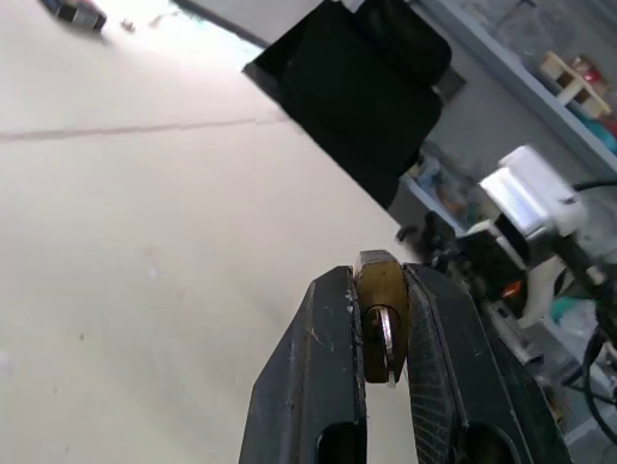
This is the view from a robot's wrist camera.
Q1. the depth at the brass padlock at (382, 329)?
A: 54 millimeters B: 86 millimeters
A1. B

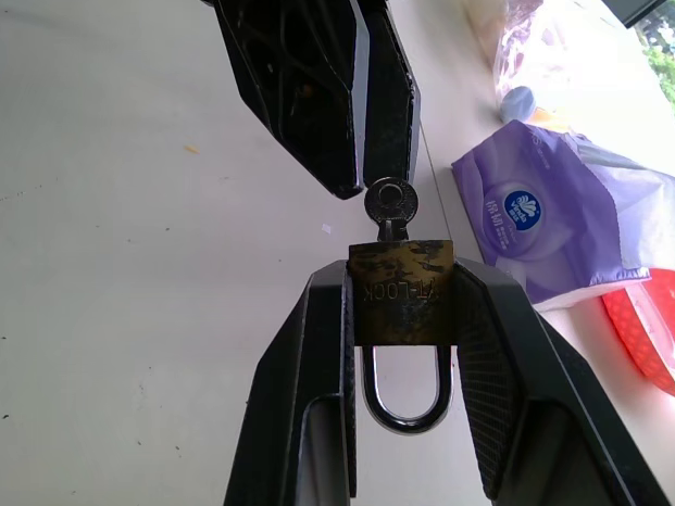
Q2. the depth at the key at (388, 205)?
A: 199 millimeters B: 102 millimeters
A2. B

